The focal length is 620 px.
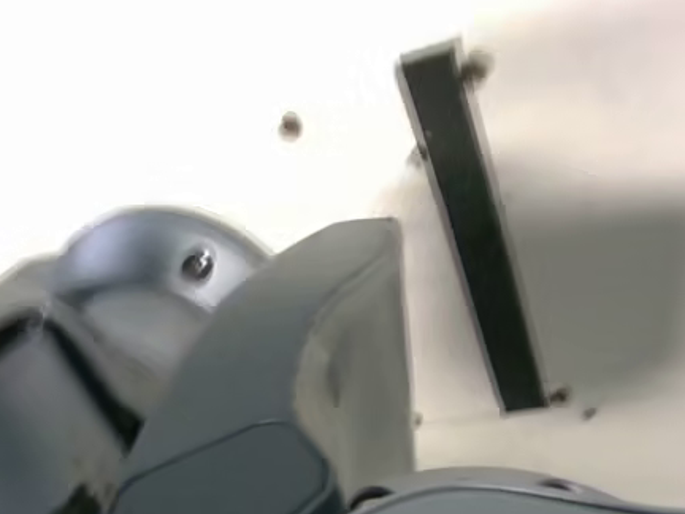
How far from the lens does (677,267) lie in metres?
0.210

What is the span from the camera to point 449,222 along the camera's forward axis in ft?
0.721

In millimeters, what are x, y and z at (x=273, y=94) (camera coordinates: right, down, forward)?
(-23, -54, 212)

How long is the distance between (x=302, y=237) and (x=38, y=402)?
10.8cm

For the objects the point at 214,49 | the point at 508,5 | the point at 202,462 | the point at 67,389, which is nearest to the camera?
the point at 202,462

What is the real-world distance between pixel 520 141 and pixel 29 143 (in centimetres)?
17.8

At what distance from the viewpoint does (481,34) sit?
189 mm

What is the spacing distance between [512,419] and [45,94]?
21.9cm

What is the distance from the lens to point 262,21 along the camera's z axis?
0.661 ft

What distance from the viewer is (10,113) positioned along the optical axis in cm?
23.5

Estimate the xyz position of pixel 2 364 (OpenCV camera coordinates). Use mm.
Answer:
(-80, 25, 150)

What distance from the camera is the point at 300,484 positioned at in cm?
6.6

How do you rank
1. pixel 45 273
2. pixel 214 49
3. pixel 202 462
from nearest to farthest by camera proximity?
pixel 202 462
pixel 214 49
pixel 45 273

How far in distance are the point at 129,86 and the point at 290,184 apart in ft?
0.210

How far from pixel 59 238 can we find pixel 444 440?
0.594 ft

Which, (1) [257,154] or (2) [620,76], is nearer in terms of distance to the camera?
(2) [620,76]

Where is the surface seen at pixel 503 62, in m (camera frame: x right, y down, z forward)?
(0.050, -0.060, 0.191)

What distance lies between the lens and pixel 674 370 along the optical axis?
229 millimetres

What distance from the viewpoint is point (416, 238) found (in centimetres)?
22.5

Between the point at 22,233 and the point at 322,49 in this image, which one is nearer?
the point at 322,49

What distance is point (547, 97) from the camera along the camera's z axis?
19.3 cm

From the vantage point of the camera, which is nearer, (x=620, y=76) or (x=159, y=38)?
(x=620, y=76)

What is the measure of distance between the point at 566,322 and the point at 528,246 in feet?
0.118
